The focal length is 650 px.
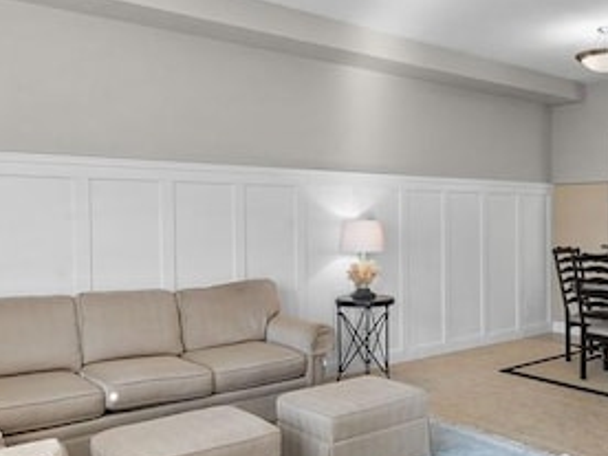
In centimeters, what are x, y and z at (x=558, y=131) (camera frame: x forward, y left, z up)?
(718, -295, 112)

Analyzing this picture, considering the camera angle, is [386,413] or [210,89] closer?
[386,413]

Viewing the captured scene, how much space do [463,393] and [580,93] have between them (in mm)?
3844

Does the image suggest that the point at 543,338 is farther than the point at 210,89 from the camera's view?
Yes

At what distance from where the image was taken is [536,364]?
5.62m

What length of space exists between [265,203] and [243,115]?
685 millimetres

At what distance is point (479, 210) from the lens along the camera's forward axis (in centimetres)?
652

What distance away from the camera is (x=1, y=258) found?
417 centimetres

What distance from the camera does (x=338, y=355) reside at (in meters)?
5.50

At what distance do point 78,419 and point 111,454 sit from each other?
72 centimetres

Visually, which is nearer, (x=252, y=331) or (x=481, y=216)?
(x=252, y=331)

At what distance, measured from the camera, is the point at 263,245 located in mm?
5101

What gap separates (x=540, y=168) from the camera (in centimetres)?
717

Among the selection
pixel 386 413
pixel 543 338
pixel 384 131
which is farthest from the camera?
pixel 543 338

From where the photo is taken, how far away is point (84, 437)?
352 centimetres

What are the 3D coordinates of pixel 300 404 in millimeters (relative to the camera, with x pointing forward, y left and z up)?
(3440, -3, -907)

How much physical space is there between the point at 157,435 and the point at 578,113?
5.87m

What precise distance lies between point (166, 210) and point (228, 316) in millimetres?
850

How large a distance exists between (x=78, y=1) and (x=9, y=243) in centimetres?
150

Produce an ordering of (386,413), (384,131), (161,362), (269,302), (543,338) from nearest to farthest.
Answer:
(386,413)
(161,362)
(269,302)
(384,131)
(543,338)

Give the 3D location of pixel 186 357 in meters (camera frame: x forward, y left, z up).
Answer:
(4.16, 0.69, -0.79)

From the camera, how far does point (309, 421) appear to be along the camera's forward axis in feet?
10.9

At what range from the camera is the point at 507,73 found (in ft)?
20.0
